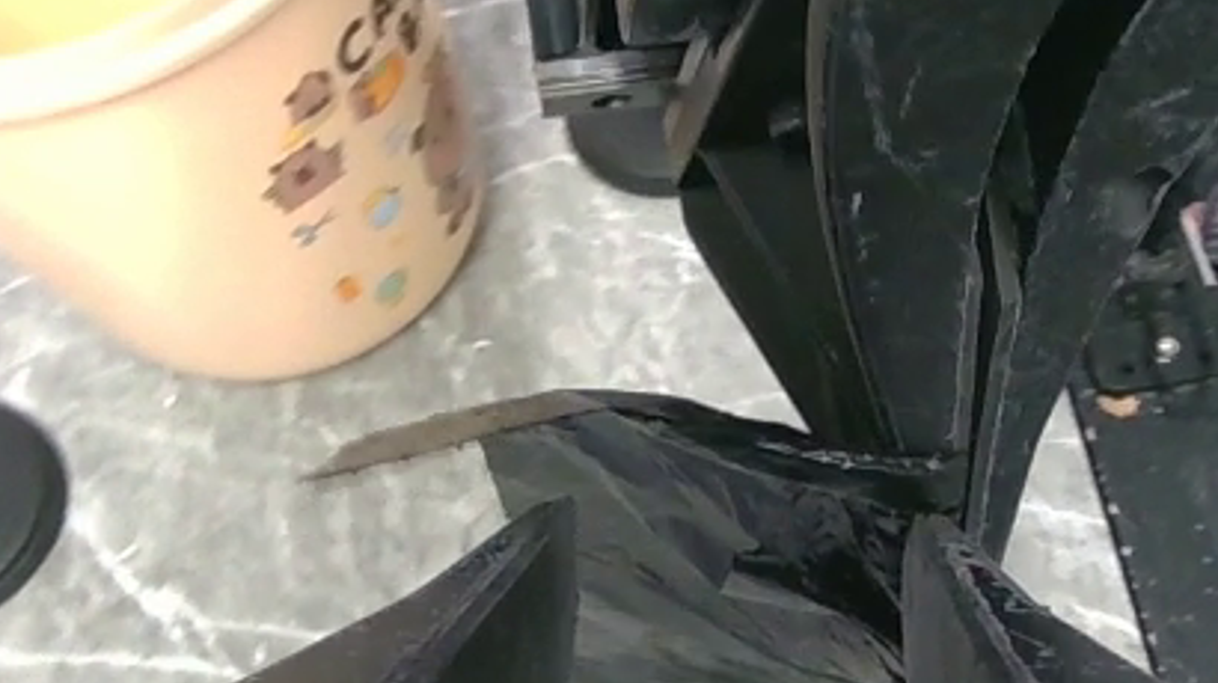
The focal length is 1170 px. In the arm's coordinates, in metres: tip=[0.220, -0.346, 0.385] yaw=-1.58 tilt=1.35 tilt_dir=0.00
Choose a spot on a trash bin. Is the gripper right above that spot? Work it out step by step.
Trash bin: at (141, 22)
Where the gripper would land: (741, 546)
Error right in the picture ≈ -0.195 m
Error up in the picture ≈ 0.204 m
Picture right, in the arm's axes = (cos(yaw), sin(yaw)) = (cos(-1.58), sin(-1.58)) = (-0.009, -1.000)
Picture up, in the arm's axes = (-sin(yaw), cos(yaw)) = (1.000, -0.009)
Move = error right × picture right + error up × picture up = -0.195 × (-0.009, -1.000) + 0.204 × (1.000, -0.009) = (0.206, 0.193) m
Goal = tip + move = (0.220, -0.346) + (0.206, 0.193) = (0.426, -0.153) m
Distance to move = √(0.206² + 0.193²) = 0.282 m
Lined up (within 0.02 m)? 0.282 ≥ 0.02, so no
